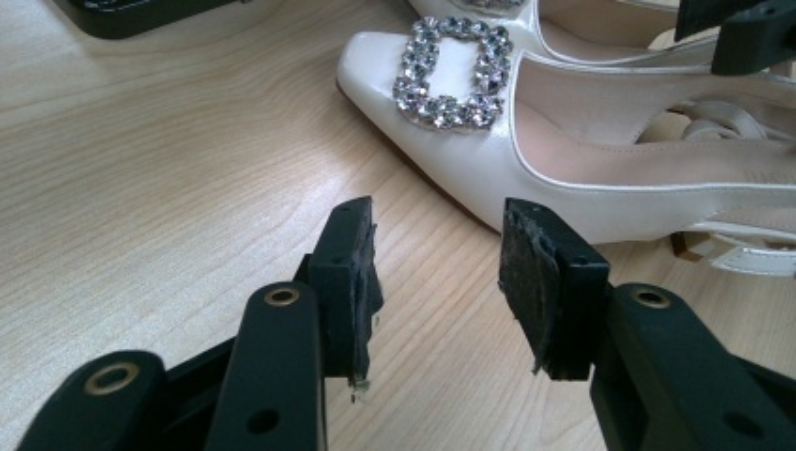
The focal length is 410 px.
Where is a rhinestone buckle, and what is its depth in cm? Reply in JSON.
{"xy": [438, 113], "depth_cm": 15.0}
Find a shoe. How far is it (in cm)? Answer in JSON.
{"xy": [534, 143], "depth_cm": 19.2}
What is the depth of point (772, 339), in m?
0.220
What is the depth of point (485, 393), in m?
0.153
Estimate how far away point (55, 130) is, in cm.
13.9
